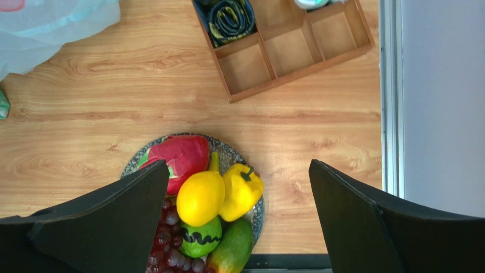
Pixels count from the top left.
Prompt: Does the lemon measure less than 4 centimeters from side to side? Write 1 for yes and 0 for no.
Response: 0

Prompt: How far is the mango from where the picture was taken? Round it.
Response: It's about 40 centimeters away.

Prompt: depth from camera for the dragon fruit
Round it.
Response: Depth: 36 centimeters.

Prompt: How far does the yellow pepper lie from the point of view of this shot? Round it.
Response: Roughly 38 centimeters.

